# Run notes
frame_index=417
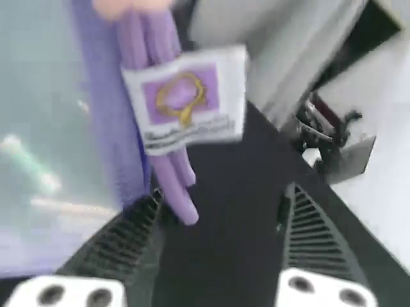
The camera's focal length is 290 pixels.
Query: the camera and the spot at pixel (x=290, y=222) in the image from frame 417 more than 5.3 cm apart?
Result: yep
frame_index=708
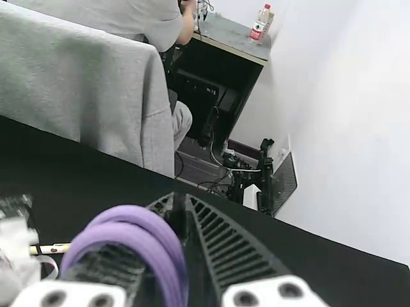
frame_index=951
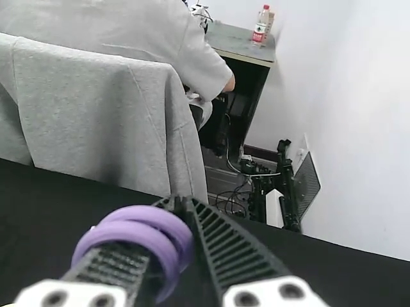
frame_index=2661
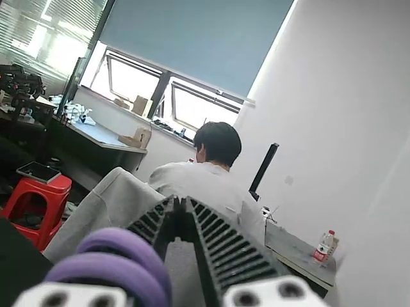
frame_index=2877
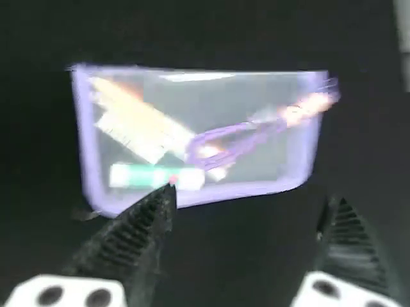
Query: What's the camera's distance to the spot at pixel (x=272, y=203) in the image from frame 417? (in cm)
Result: roughly 48.2 cm
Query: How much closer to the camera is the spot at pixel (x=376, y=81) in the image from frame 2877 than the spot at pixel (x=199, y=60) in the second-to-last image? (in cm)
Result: 221.3 cm
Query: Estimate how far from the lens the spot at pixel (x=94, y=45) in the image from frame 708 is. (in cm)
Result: roughly 55.9 cm
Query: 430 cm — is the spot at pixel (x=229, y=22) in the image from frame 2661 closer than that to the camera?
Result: yep
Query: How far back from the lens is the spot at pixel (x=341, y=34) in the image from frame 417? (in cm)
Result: roughly 57.6 cm
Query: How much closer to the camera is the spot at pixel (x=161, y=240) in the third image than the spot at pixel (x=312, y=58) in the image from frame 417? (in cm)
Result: 50.3 cm
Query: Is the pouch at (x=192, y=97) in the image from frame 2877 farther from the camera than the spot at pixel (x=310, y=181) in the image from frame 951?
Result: nope
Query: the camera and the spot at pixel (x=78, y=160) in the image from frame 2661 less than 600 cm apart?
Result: yep
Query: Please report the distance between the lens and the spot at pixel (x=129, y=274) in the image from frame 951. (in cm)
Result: roughly 8.5 cm
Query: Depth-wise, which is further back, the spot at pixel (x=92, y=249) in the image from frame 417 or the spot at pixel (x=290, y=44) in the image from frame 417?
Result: the spot at pixel (x=290, y=44) in the image from frame 417
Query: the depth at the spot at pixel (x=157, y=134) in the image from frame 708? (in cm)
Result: roughly 70.2 cm
